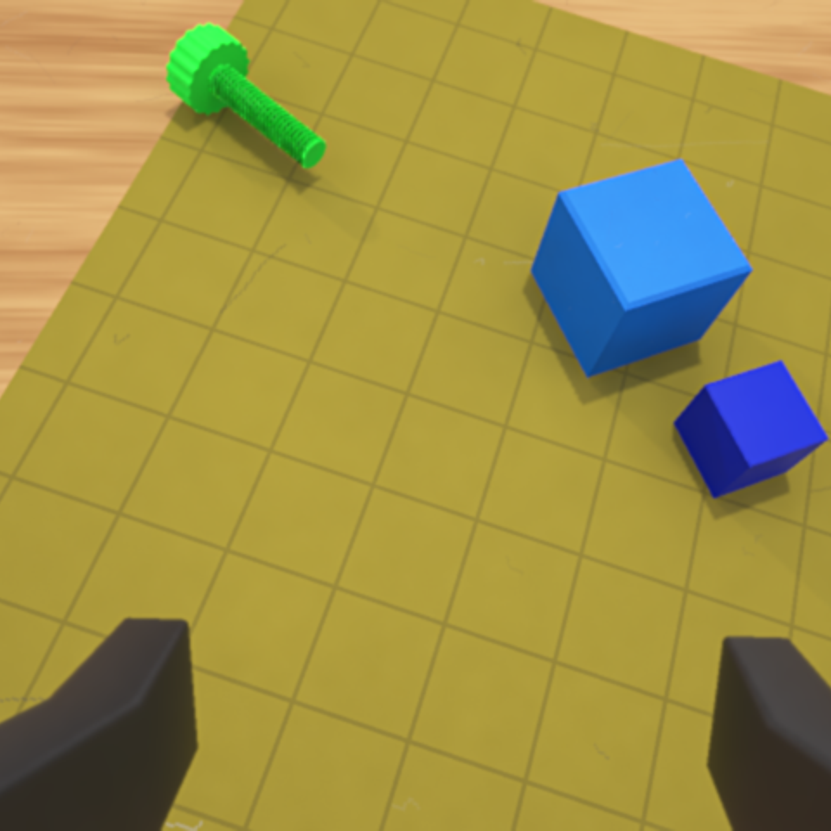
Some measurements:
Looking down the gripper's axis, how far ahead of the tips is the cube at pixel 748,428, in metres? No need to be exact.
0.16 meters
Is the gripper currently to the right of the bolt, so that it must move left? True or false?
true
Camera distance of the cube at pixel 636,265, in metres? No need to be exact.
0.26 meters
In the tool frame, what's the up/down move from the current aim to the bolt, in metres? No need to be exact.
up 0.08 meters
If the end effector travels 0.099 meters straight along where it's pointed, does it stop short of the bolt? True or false?
true
What left/right and up/down correction puts the cube at pixel 636,265 dead ahead of the jaws, in metres? No need to be exact.
right 0.05 meters, up 0.03 meters
Where does the cube at pixel 748,428 sit laterally compared with the fingertips, in metres? No need to be exact.
right 0.09 meters
